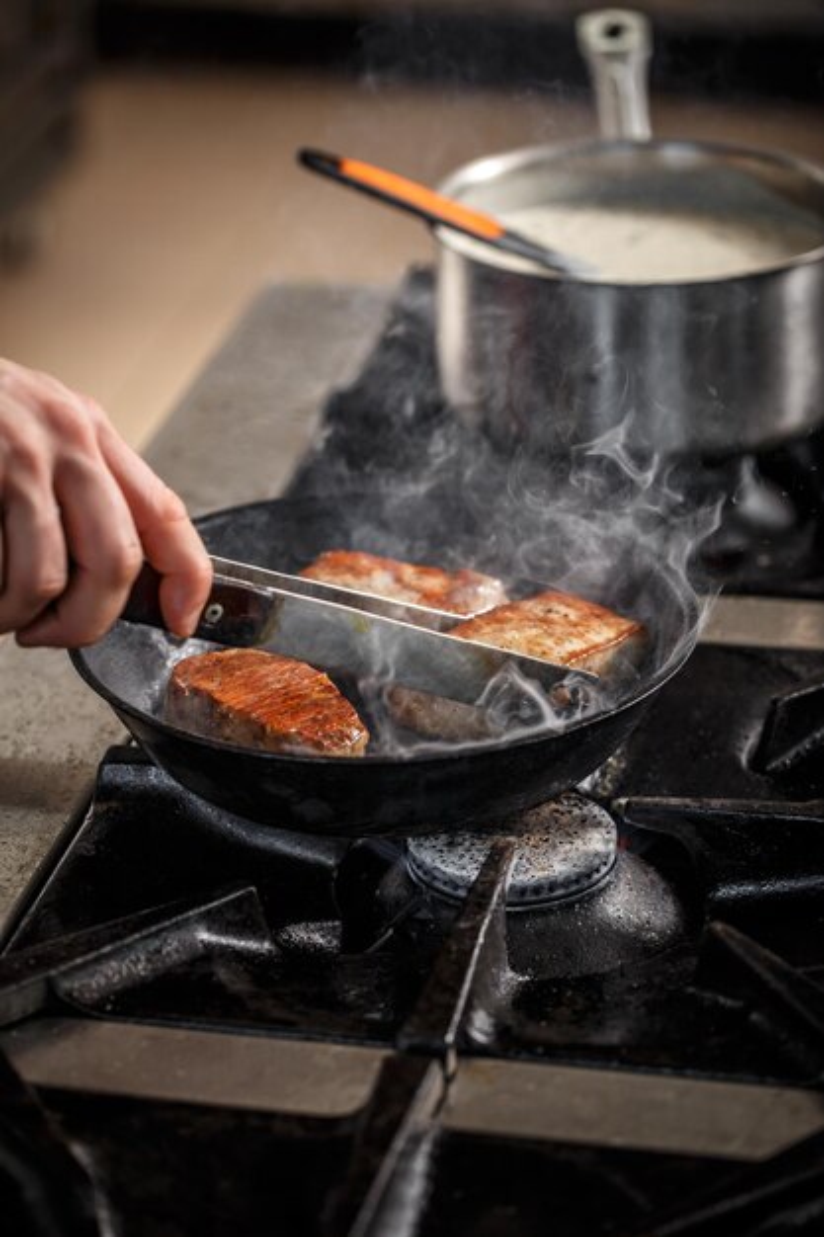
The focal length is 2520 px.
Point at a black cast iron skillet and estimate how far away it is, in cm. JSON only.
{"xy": [421, 773], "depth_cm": 102.7}
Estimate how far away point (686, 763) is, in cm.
118.8
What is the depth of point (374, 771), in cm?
102.3
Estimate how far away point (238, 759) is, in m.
1.030
